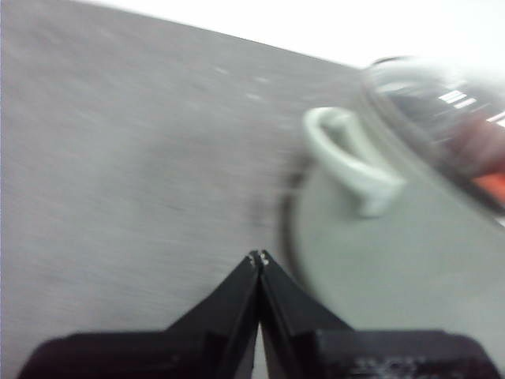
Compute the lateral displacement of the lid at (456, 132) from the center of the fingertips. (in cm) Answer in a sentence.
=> The side-to-side move that centers the gripper on the lid at (456, 132) is 17.8 cm to the right.
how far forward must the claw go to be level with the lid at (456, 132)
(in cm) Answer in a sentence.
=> Measured along the approach axis, the fingertips are short of the lid at (456, 132) by 20.6 cm.
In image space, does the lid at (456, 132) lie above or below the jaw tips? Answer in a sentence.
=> The lid at (456, 132) appears above the jaw tips in the picture.
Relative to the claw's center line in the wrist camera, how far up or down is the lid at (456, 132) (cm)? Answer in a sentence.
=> Aligning the fingers with the lid at (456, 132), as seen in the wrist camera, takes a vertical move of 0.7 cm up.
